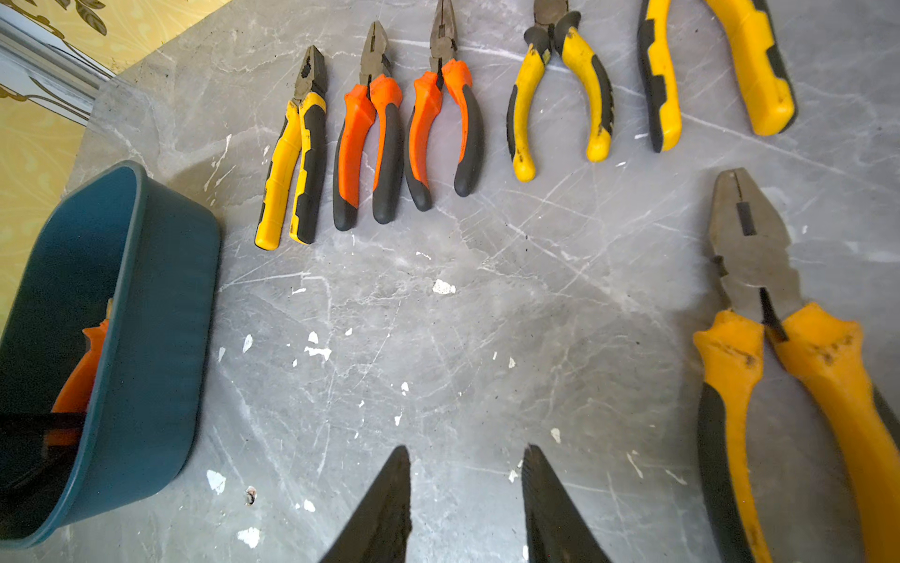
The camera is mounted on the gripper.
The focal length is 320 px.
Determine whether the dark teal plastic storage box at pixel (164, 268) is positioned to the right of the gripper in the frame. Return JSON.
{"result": false}
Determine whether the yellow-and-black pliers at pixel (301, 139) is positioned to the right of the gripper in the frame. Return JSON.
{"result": false}
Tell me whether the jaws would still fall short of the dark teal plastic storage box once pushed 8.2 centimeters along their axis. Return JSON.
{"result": true}
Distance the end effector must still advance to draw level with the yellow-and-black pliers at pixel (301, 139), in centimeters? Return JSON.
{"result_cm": 23.1}
